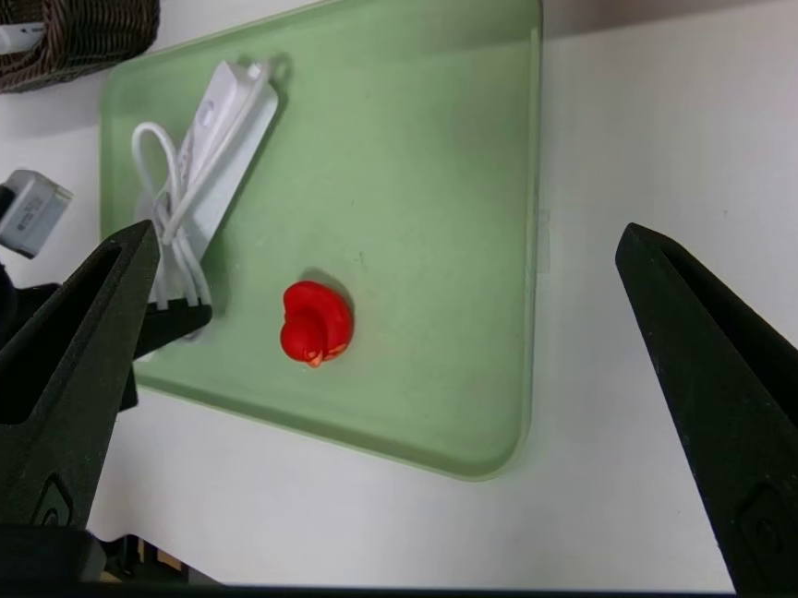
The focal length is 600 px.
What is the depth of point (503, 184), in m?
0.304
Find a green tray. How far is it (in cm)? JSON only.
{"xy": [384, 207], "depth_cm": 34.9}
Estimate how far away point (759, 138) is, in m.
0.239
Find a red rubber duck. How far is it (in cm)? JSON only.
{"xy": [318, 317], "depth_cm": 35.1}
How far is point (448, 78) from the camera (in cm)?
32.1
